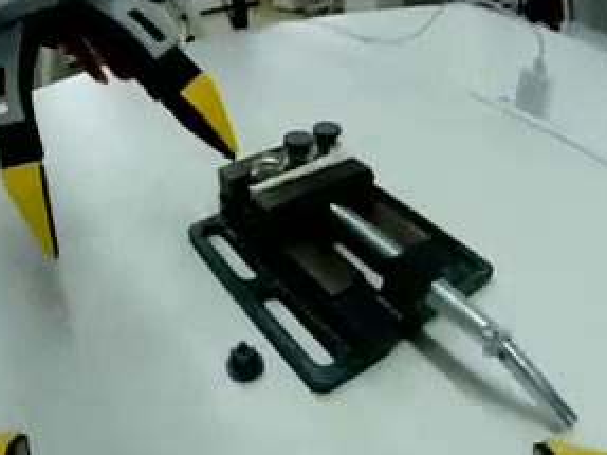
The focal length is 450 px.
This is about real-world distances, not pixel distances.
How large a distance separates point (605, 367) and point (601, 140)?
0.333 meters

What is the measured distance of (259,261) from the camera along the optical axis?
0.267 meters

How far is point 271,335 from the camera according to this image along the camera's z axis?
226 mm

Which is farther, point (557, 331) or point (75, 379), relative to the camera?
point (557, 331)

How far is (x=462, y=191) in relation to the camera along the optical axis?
0.339 metres

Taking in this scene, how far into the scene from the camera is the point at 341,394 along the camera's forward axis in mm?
203

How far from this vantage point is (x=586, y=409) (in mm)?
185

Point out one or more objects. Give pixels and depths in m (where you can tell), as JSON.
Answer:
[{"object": "vise", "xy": [341, 248]}, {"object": "loose stopper", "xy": [246, 362], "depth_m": 0.205}]

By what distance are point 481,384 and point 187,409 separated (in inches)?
5.70

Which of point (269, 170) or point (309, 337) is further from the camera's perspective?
point (269, 170)

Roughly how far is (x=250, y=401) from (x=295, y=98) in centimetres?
37.0

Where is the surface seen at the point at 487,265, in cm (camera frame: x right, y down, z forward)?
(11.3, 2.3, 25.9)

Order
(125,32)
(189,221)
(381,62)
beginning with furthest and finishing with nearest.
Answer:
(381,62) → (189,221) → (125,32)

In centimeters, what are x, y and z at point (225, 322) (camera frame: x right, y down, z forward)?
(-4.2, 5.2, 23.8)

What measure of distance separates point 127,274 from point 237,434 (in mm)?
134

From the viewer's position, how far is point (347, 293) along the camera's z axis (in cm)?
22.3

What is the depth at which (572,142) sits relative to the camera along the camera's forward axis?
0.418 m

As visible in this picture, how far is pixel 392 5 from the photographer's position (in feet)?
11.667
